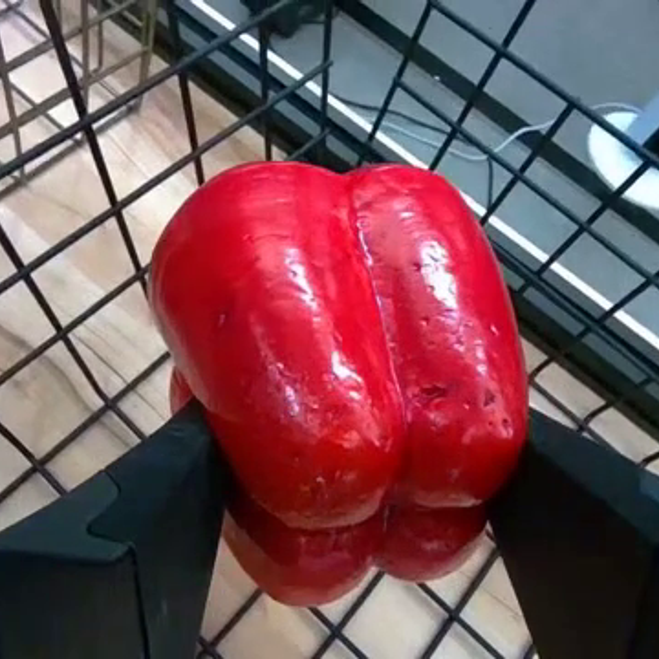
Operator: Could a parallel gripper set to 4 in close around the red pepper near column 332, row 304? (yes/no)
Robot: yes
Operator: How long is the red pepper near column 332, row 304, in inches?
Robot: 3.0
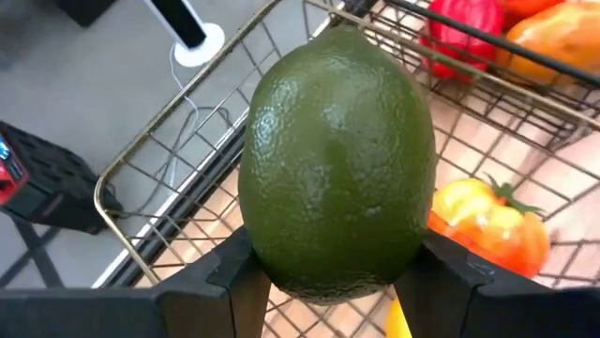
Operator: Could a parallel gripper set to 5 in close around the fruit near column 338, row 168? (yes/no)
Robot: yes
Operator: How long is the fruit near column 338, row 168, in inches?
Robot: 2.8
